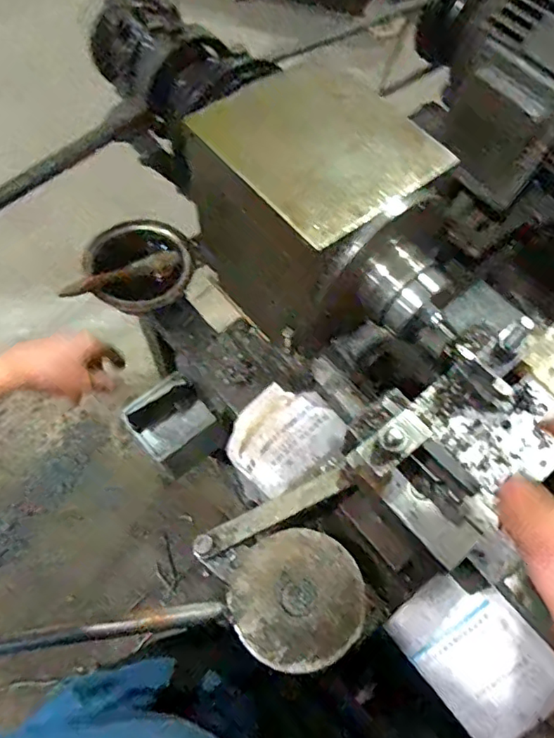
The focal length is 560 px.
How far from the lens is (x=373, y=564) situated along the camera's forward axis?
0.463m

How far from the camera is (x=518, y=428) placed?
1.490ft

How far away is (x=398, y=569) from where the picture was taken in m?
0.452

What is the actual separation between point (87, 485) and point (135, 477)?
11.3 centimetres

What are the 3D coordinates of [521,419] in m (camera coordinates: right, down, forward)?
(0.202, 0.042, 0.457)

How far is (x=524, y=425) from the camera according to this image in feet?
1.490

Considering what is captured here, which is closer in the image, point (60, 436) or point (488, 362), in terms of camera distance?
point (488, 362)

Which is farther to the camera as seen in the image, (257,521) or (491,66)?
(491,66)

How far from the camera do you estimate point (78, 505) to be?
132.9cm

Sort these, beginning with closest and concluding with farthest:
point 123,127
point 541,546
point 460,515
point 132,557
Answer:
point 541,546, point 460,515, point 123,127, point 132,557

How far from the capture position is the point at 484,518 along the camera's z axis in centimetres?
41.7

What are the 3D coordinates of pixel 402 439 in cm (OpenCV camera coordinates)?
(8.8, 5.0, 38.9)

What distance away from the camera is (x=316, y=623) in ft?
1.351

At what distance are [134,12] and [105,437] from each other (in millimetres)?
1028

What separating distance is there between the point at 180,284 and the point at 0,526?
0.899 m

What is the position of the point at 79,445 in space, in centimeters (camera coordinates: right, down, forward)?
(-48.5, 18.9, 140.0)

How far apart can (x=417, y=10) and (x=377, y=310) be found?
0.466 meters

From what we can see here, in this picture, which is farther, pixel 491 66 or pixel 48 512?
pixel 48 512

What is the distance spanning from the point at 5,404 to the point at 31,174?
3.311 ft

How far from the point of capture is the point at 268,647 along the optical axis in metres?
0.407

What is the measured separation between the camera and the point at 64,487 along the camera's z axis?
1.348m

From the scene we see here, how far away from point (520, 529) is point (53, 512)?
4.045 ft

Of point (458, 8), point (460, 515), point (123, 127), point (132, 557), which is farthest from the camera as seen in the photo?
point (132, 557)
